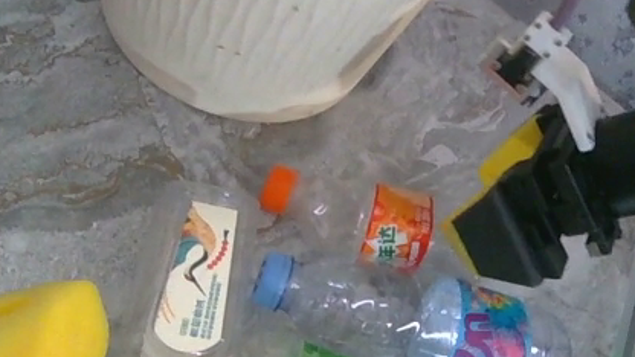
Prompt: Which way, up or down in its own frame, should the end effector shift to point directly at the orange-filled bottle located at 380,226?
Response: Down

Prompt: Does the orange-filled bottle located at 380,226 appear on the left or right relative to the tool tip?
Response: Left

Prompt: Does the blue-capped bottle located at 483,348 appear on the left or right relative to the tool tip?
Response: Right

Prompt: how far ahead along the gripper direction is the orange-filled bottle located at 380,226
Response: About 9.3 in

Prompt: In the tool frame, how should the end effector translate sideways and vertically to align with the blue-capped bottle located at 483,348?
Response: Right 1.9 in / down 8.3 in

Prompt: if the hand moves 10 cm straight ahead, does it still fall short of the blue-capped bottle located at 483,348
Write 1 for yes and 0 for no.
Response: 1

